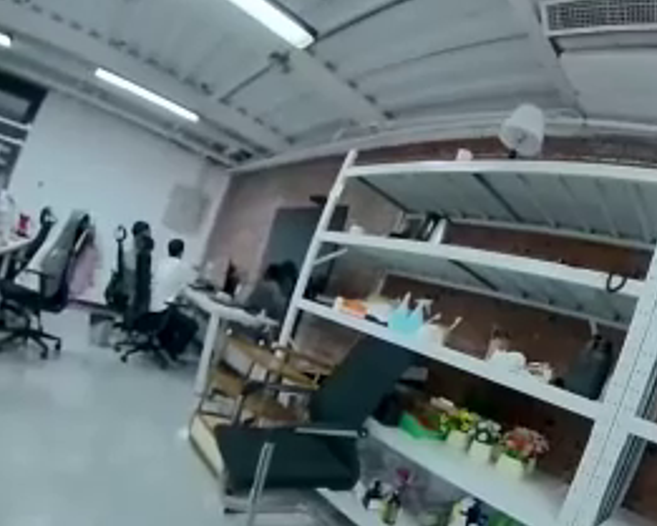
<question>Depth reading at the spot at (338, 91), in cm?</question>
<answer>368</answer>
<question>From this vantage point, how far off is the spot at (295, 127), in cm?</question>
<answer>523</answer>
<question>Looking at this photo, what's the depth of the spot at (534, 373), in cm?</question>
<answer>120</answer>
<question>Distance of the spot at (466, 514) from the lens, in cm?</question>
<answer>127</answer>
